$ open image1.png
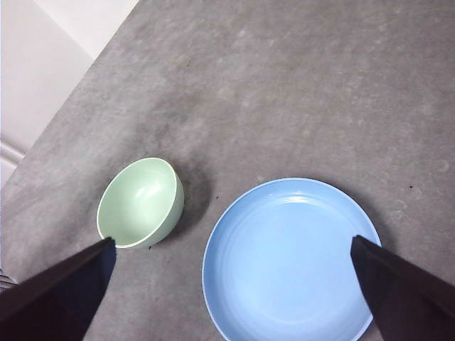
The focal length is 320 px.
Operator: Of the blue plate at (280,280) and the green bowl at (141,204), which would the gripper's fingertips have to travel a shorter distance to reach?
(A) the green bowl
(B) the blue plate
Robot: B
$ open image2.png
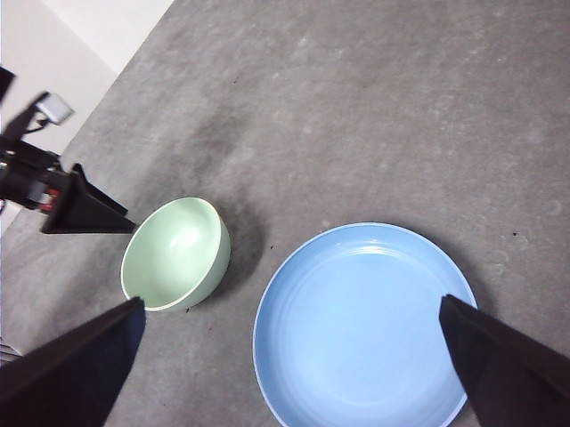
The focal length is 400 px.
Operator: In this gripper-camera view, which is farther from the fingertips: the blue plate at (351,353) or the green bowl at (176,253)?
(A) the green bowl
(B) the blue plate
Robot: A
